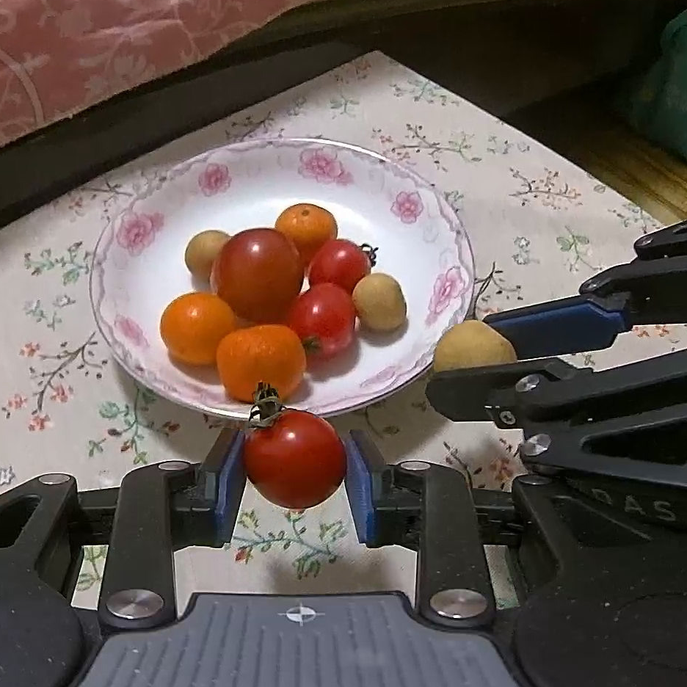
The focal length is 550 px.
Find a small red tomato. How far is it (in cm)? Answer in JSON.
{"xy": [293, 459], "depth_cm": 13.6}
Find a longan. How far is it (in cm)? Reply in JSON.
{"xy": [471, 346], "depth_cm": 17.0}
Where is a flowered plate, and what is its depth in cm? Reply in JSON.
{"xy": [418, 231], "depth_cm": 27.5}
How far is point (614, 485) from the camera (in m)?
0.085
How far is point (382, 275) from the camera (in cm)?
24.3
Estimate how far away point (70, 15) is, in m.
0.274
